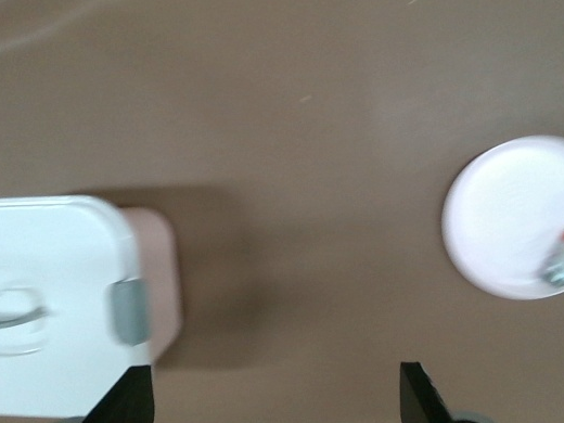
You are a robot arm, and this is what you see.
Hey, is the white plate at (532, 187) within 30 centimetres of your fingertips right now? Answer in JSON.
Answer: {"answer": false}
